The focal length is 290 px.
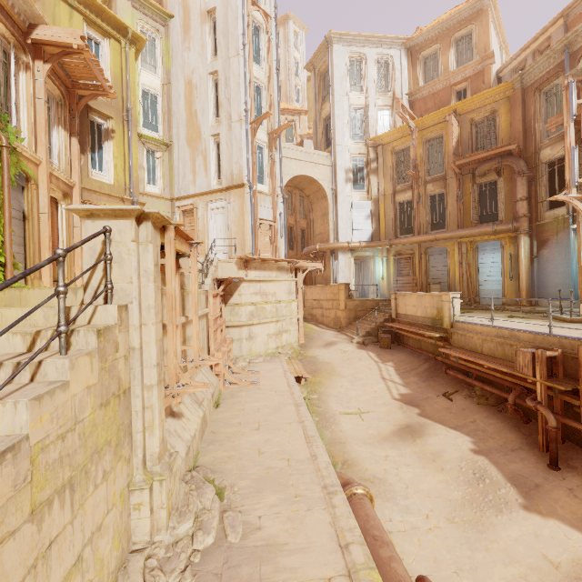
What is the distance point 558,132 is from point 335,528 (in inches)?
805

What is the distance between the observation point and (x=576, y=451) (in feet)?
23.4

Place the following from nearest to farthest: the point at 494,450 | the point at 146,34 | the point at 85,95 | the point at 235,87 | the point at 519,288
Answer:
the point at 494,450
the point at 85,95
the point at 519,288
the point at 235,87
the point at 146,34

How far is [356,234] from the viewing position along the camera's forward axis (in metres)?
22.5

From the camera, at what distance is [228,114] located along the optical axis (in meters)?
17.7

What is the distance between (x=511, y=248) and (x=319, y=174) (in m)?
13.5

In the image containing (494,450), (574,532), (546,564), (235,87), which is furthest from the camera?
(235,87)

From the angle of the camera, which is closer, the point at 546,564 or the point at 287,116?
the point at 546,564

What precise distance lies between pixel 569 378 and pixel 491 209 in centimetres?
1438

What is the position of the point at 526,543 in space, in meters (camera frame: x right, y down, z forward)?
(4.46, 4.77, 5.50)

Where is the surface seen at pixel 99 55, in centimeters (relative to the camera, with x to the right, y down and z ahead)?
(-914, -1126, 1389)

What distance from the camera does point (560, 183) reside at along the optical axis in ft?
55.9

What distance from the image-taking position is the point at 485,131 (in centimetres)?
1817

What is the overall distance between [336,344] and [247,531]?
13.2 metres

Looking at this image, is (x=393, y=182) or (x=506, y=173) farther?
(x=393, y=182)

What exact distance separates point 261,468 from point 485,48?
27.8 meters

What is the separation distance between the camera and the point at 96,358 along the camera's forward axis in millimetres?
3055

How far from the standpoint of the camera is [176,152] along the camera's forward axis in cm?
1934

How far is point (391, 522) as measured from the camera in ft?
20.1

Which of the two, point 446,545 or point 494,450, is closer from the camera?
point 446,545

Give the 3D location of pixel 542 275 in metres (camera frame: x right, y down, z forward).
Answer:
(13.46, -0.80, 15.58)

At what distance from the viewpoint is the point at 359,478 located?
7.23 meters

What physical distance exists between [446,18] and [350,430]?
2797 centimetres
